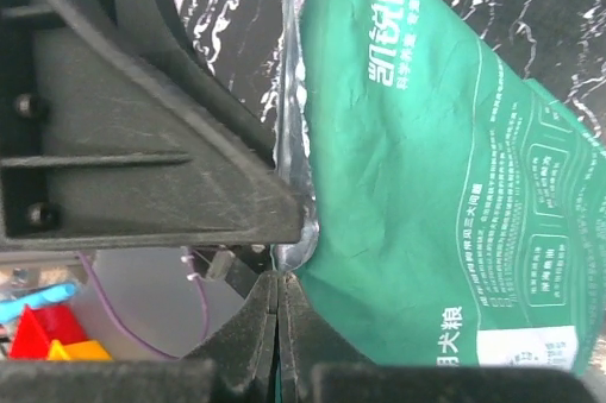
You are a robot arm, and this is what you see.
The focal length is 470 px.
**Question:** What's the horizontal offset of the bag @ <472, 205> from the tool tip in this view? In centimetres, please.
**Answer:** right by 7 centimetres

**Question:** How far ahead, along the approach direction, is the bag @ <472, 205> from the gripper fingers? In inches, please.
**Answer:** 1 inch

